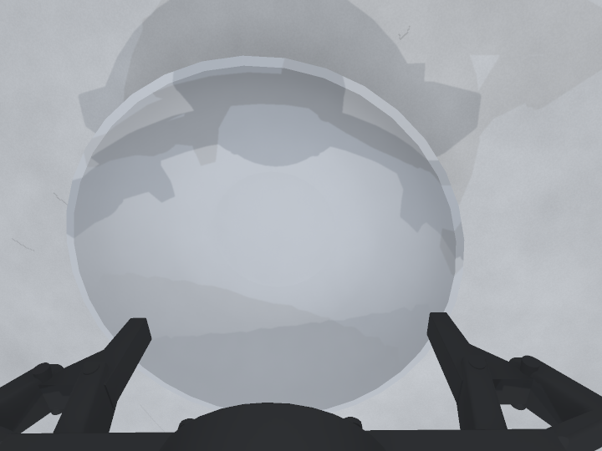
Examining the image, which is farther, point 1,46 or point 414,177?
point 1,46

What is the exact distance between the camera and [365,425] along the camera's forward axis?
0.23m

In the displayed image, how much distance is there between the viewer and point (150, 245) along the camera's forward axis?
0.18m

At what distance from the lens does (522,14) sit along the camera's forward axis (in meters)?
0.15

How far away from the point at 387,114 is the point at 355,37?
0.183ft

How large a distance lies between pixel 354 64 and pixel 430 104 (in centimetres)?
3.9

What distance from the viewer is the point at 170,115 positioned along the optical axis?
14.5cm

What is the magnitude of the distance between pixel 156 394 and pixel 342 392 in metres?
0.13

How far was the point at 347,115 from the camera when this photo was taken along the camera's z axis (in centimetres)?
14.2

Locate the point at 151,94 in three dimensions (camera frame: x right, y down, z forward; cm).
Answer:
(-5.2, -4.5, 12.5)

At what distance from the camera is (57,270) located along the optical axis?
0.21 meters

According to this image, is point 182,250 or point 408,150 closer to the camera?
point 408,150

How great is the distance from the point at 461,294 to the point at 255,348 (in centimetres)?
11.5

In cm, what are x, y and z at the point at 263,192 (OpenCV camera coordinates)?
(-1.8, -1.6, 17.9)

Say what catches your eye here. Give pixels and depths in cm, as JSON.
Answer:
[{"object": "bowl", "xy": [265, 234], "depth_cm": 18.7}]

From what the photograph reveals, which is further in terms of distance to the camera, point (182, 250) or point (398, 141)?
point (182, 250)

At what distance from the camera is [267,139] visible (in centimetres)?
16.6

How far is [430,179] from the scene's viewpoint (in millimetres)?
136
